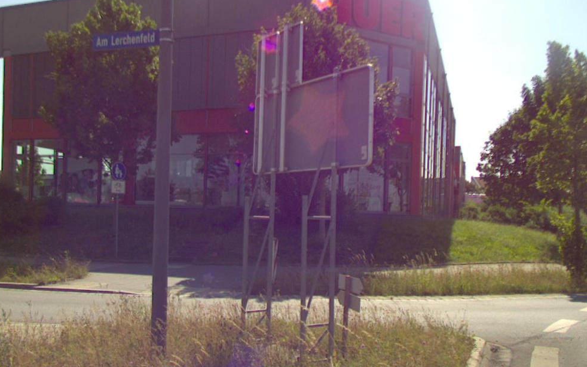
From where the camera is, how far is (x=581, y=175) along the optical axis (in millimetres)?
16677

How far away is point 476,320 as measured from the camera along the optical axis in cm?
944

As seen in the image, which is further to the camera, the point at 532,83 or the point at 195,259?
the point at 532,83

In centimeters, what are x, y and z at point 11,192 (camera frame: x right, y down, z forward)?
(-1129, 34, 2266)

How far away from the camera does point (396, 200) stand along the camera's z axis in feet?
103

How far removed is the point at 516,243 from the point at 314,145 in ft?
65.3

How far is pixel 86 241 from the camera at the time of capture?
2150 centimetres

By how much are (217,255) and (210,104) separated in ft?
34.7

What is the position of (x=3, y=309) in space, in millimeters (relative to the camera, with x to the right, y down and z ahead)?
(-4867, 2062, 9421)

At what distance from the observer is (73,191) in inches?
1203

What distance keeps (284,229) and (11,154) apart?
1724cm

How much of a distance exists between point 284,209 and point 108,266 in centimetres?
829

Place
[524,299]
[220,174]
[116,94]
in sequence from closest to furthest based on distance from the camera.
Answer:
[524,299], [116,94], [220,174]

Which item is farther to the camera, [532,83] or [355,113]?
[532,83]

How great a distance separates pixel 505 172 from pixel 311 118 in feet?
147

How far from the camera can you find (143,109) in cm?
2385

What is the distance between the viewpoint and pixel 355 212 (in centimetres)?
2437

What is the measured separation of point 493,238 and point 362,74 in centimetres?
2079

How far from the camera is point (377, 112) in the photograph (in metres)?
5.61

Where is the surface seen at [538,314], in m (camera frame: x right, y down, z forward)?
(4.02, 2.13, 10.41)

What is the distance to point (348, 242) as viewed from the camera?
70.0 feet

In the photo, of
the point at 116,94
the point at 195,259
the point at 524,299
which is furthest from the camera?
the point at 116,94

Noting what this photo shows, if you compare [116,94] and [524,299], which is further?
[116,94]
